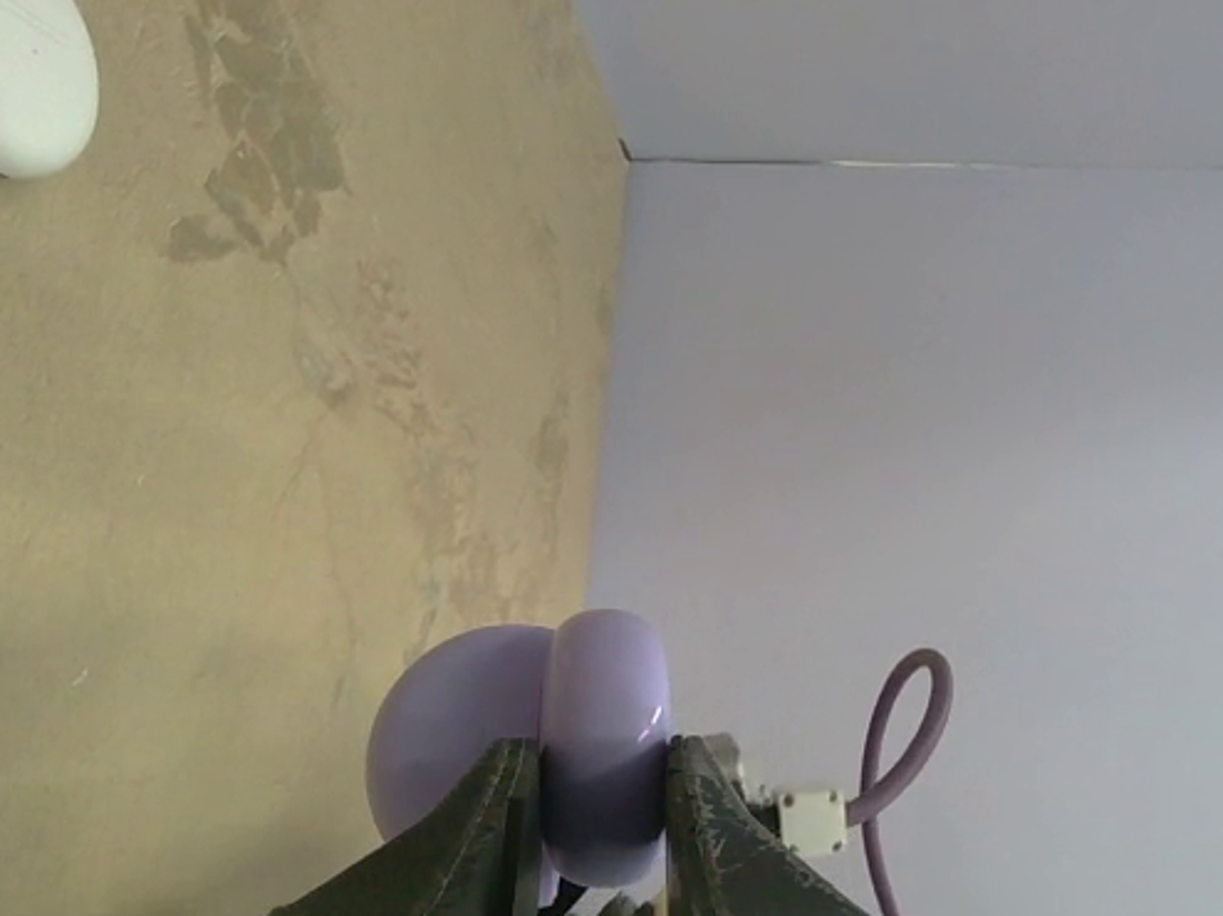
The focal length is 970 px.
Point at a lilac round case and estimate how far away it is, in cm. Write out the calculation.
Pixel: (605, 696)
Endpoints: (605, 612), (605, 885)
Apparent size = 885 - 612 = 273 px
Real size ≈ 4.2 cm
Distance = focal length * real size / apparent size = 970 * 4.2 / 273 = 14.9 cm
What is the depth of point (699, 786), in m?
0.117
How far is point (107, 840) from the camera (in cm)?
27.7
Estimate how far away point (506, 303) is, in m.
0.581
